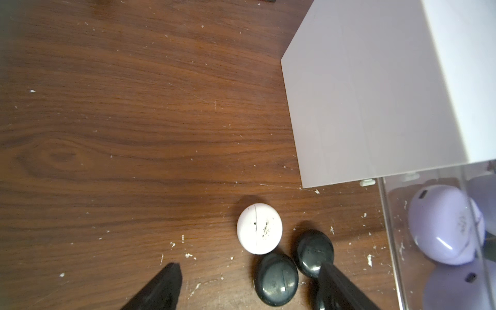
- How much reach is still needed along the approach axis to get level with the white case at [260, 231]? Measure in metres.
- Looks like 0.067 metres.
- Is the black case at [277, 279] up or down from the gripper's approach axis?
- It's down in the gripper's frame.
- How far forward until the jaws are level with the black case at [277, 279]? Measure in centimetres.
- The black case at [277, 279] is 4.4 centimetres ahead.
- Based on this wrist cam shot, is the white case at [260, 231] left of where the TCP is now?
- nope
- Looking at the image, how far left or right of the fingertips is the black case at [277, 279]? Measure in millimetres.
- About 29 millimetres right, I think.
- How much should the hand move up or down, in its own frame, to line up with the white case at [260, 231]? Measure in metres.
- Move the gripper 0.048 metres down.
